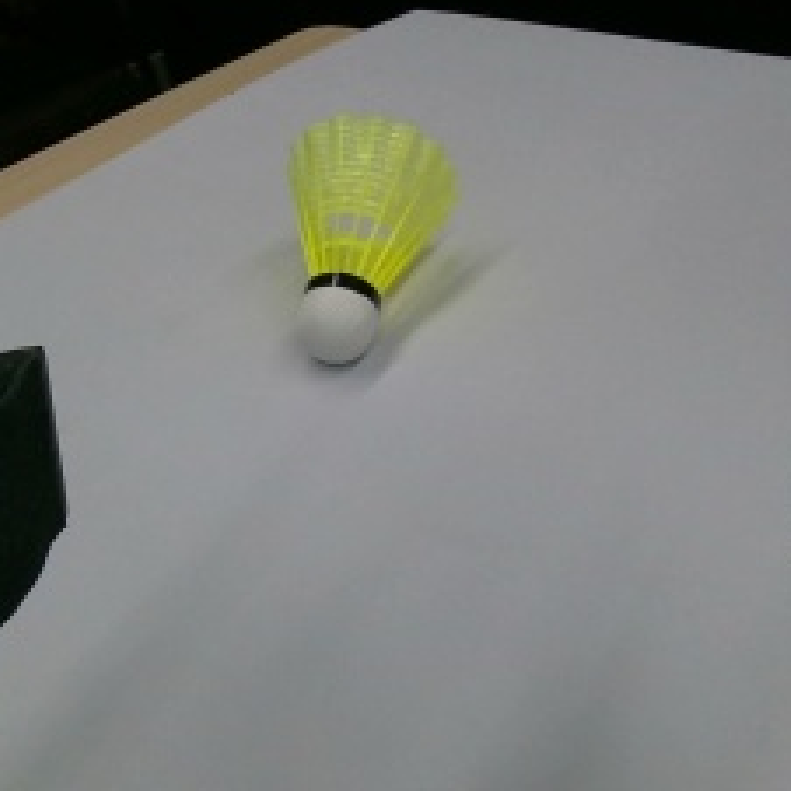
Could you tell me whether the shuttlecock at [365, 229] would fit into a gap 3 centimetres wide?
No
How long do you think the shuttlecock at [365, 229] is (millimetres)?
I'd guess 75 millimetres.
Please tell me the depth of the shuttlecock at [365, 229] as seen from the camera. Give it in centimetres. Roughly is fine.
Close to 26 centimetres.
